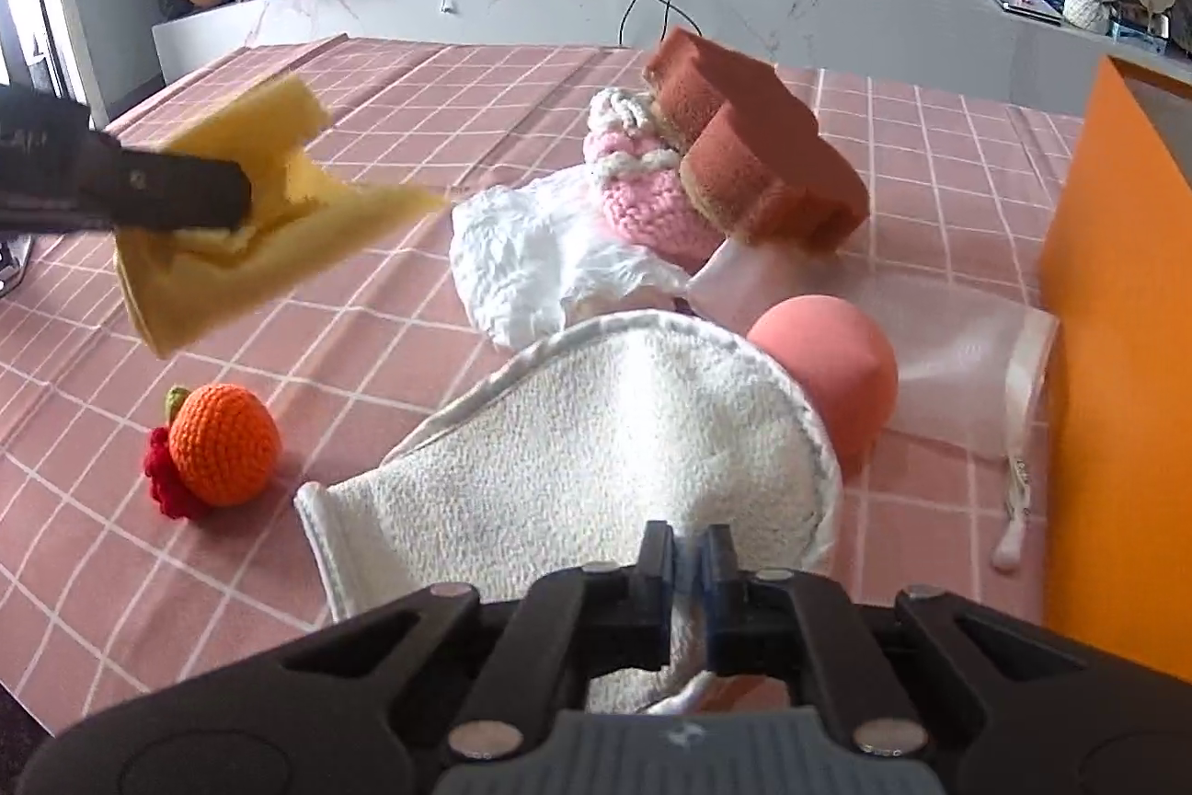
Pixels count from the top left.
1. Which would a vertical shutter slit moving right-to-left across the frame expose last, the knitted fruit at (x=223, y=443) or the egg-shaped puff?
the knitted fruit
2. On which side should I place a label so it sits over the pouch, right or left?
right
